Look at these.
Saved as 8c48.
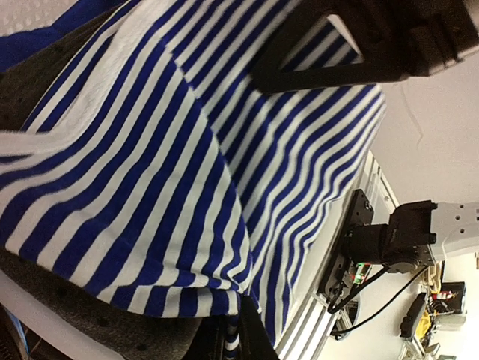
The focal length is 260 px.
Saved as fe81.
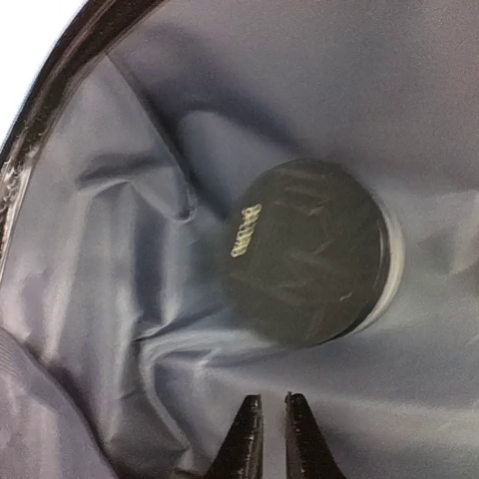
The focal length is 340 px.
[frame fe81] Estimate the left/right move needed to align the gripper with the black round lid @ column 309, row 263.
To line the gripper up with the black round lid @ column 309, row 263, it needs to move 0.5 inches to the right.

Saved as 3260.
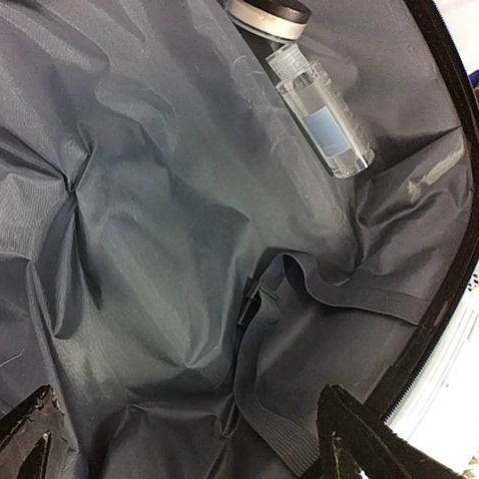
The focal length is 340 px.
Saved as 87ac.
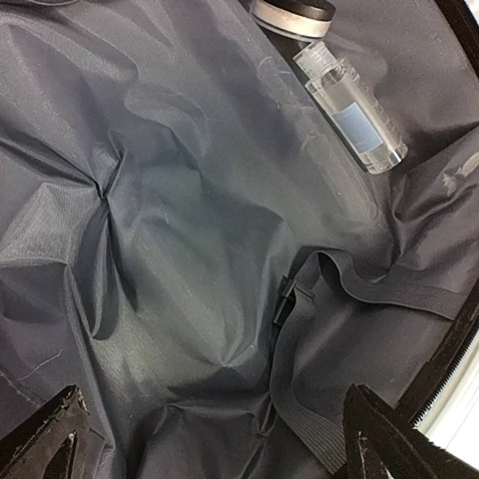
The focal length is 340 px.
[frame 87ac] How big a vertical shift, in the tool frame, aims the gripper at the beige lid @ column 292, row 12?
In the gripper's frame, the beige lid @ column 292, row 12 sits relative to its pointing line, up or down, at 5.5 inches up.

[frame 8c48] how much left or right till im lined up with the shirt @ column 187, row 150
The TCP must translate sideways to align with the shirt @ column 187, row 150, by 1.0 inches to the left.

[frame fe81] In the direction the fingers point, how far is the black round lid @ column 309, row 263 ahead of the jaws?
Only counting the approach direction, the black round lid @ column 309, row 263 is forward of the fingertip plane by 1.6 inches.

